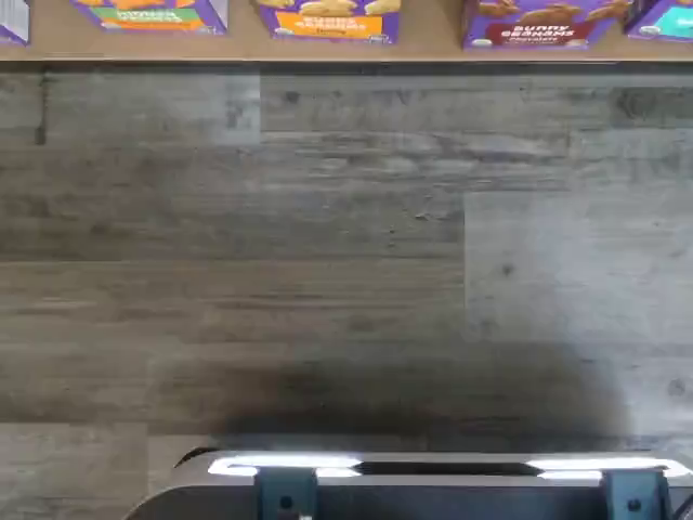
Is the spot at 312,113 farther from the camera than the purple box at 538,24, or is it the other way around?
The spot at 312,113.
